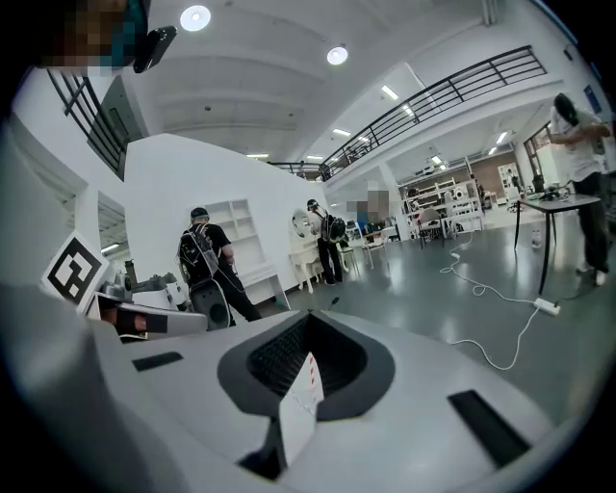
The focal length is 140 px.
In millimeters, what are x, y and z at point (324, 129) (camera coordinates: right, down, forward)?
(558, -4511, 4925)

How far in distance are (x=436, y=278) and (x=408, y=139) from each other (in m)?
3.379

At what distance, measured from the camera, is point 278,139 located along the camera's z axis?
6.272 meters

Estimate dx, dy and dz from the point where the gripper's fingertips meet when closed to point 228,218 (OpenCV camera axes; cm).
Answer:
(-131.2, -44.7, 202.7)

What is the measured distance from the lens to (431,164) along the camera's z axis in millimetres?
3918

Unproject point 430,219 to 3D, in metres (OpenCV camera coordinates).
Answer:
(2.651, -0.521, 2.661)

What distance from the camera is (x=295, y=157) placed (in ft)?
22.829

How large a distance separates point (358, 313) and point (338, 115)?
605.1 centimetres

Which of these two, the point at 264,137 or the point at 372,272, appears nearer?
the point at 372,272

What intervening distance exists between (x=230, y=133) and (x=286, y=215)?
5301 mm

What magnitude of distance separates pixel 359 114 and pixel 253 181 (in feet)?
19.814

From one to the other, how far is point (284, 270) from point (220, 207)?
1551 mm

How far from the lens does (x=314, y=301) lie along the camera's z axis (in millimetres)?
2145

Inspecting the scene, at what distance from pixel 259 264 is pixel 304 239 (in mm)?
1032

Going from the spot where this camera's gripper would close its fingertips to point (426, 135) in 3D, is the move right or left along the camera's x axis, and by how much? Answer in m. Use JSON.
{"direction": "right", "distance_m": 2.719}

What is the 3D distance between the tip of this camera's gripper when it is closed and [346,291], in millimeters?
2253

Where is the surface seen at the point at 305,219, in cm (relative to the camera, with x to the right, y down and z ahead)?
(-11.3, -51.2, 311.9)

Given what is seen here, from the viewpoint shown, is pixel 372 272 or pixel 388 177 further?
pixel 388 177

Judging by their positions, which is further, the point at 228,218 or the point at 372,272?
the point at 372,272

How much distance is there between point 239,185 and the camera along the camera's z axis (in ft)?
7.678

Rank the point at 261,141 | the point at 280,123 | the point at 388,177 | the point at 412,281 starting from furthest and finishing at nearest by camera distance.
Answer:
the point at 261,141, the point at 280,123, the point at 388,177, the point at 412,281

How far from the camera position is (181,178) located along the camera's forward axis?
71.33 inches

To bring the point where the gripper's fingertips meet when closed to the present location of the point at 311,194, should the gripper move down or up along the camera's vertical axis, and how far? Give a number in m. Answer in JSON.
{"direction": "up", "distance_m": 1.205}

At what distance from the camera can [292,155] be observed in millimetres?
7037

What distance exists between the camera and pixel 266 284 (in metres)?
2.439

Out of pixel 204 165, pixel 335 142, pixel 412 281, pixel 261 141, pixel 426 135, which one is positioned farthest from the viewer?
pixel 335 142

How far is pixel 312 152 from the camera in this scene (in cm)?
754.3
